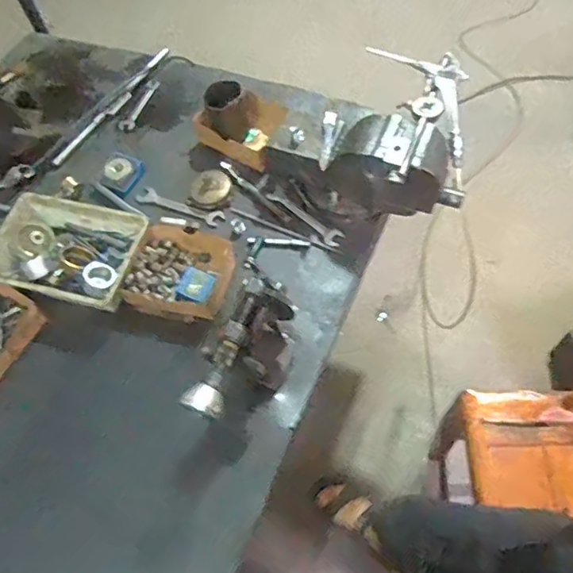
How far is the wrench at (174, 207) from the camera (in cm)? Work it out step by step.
Edge pixels: (139, 193), (224, 221)
True size parallel to the image plane ≈ 16.7 cm
Size in pixels = √((224 - 139)² + (221 - 193)²) = 89 px
Focal length ≈ 540 px
Depth = focal length × true size / size in pixels = 540 × 16.7 / 89 = 101.3 cm
